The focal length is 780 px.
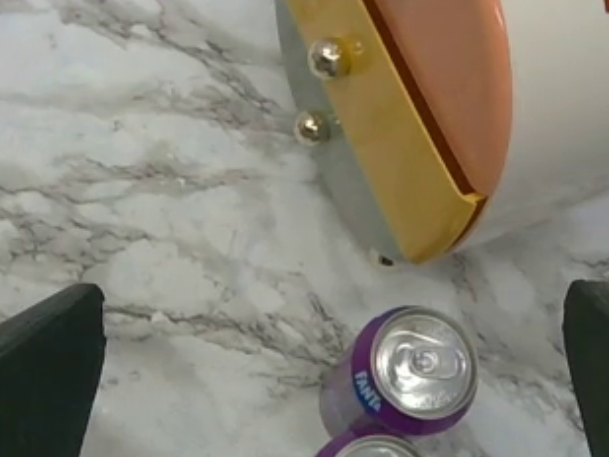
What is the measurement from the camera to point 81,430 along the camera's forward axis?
5.44 inches

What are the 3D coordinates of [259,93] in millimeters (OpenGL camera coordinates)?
(-31, 95, -547)

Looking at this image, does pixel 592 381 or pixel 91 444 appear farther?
pixel 91 444

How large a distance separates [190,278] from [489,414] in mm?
205

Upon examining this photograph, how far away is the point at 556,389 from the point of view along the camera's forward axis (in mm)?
498

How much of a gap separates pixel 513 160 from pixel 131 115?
0.289m

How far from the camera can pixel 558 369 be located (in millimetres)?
504

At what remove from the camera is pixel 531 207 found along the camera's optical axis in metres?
0.372

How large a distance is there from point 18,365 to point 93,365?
30 mm

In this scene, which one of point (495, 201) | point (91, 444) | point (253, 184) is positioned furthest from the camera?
point (253, 184)

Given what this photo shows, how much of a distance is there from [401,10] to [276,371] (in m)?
0.231

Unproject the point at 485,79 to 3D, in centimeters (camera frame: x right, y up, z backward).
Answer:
(7.4, 6.1, -31.0)

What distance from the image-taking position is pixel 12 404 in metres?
0.112

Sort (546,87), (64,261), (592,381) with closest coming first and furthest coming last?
1. (592,381)
2. (546,87)
3. (64,261)

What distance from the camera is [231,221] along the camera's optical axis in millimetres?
507

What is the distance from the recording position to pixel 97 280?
1.569ft

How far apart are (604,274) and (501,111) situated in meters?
0.275

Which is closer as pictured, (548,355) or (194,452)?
(194,452)

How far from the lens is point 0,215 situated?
1.588ft

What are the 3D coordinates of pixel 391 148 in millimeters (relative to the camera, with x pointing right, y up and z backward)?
(43, 40, -383)

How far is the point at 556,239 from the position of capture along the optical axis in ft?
1.777

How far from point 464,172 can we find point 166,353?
22.0 centimetres
